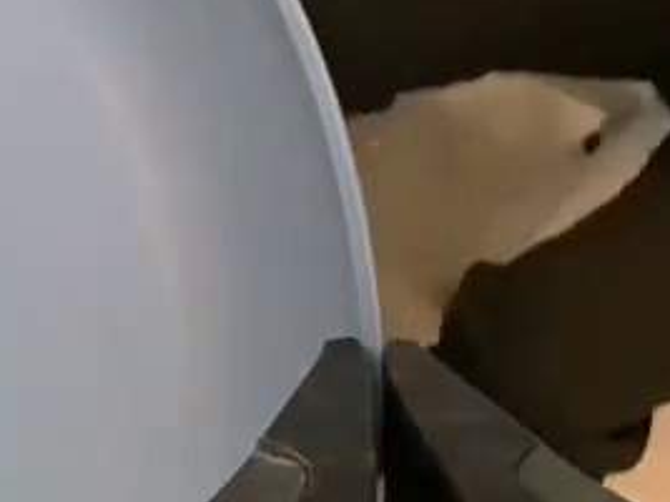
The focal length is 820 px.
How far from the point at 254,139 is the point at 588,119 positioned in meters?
1.247

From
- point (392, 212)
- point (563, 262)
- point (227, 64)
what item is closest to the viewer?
point (227, 64)

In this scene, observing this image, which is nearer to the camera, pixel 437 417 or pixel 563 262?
pixel 437 417

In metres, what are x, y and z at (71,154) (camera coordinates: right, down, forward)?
(-0.048, -0.018, 0.147)

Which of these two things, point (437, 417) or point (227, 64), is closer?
point (437, 417)

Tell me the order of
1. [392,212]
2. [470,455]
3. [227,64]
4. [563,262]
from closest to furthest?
[470,455] → [227,64] → [563,262] → [392,212]

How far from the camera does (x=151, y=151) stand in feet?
0.473

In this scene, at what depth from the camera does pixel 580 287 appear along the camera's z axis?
522 mm

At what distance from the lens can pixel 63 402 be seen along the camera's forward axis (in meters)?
0.150

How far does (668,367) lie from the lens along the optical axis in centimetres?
52.2

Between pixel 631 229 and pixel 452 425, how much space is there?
0.490 metres

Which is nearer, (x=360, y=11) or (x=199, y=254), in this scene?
(x=199, y=254)

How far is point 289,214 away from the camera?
13.1 centimetres

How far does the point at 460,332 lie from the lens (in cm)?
54.7

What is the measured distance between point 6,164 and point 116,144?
22 mm

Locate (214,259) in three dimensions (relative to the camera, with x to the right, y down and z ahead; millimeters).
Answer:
(-21, 2, 141)

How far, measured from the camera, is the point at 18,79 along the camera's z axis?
0.148 m

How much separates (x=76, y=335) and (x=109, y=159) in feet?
0.108

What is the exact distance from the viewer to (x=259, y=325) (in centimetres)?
13.7

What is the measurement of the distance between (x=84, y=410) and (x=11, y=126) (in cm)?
5.4

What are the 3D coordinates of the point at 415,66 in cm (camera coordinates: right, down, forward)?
(6.2, -14.5, 64.2)

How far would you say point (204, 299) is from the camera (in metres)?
0.143
